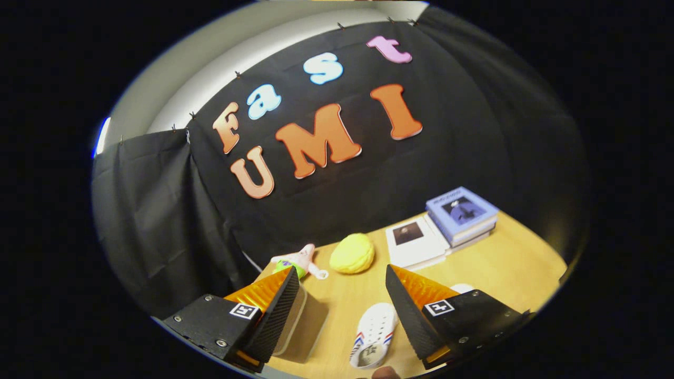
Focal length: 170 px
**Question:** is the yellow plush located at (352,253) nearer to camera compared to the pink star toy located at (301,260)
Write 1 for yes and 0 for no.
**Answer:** 1

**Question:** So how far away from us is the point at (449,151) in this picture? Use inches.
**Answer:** 26.4 inches

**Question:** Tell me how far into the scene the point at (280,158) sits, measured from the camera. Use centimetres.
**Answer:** 82.5 centimetres

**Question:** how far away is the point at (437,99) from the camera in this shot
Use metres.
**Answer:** 0.596 metres

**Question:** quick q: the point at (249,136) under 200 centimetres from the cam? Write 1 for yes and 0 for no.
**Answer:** 1

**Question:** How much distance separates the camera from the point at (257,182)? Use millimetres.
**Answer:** 897 millimetres

